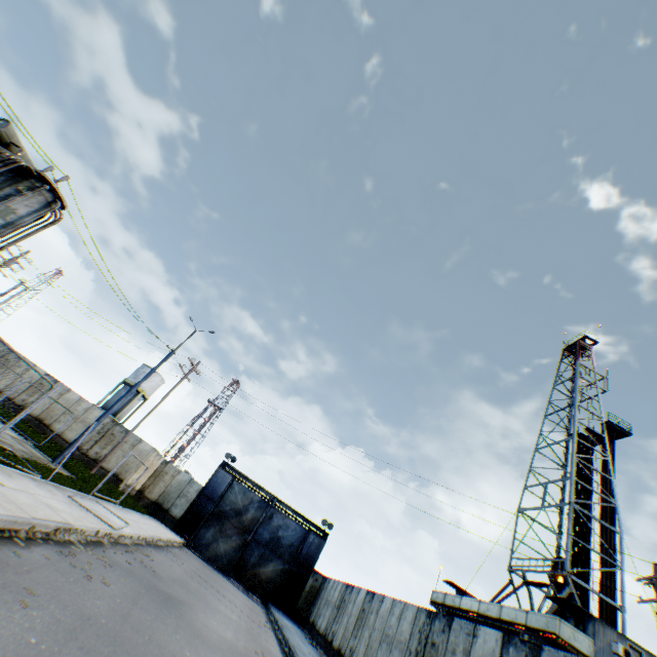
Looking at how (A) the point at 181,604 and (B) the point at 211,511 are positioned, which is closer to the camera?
(A) the point at 181,604

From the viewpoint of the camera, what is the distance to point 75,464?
20234mm

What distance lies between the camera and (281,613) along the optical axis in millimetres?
22828

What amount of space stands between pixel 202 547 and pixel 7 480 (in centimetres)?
2217

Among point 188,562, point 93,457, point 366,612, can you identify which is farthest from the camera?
point 93,457

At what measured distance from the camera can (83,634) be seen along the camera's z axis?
452cm

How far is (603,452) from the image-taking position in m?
28.7

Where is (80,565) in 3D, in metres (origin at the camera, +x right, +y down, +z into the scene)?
(-5.15, 4.92, 6.82)

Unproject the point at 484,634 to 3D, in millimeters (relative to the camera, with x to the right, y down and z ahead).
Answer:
(4191, 8257, 8852)

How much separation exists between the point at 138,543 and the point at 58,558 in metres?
8.16

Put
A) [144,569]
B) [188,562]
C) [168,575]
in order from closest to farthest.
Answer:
[144,569] < [168,575] < [188,562]

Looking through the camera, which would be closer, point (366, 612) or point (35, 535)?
point (35, 535)

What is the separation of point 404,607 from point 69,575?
40.8 ft

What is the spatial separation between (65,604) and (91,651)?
110 cm

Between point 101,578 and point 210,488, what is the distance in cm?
2300

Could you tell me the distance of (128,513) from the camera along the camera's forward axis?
17344 mm

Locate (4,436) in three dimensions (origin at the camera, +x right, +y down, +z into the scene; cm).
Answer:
(-1338, 447, 1357)

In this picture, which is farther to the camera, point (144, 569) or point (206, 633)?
point (144, 569)

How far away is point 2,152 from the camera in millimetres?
9914

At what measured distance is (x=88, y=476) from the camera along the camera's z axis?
18375 mm

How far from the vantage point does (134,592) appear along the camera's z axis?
7480mm

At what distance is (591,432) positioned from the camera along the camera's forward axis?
3142cm

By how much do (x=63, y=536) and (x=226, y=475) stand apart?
882 inches
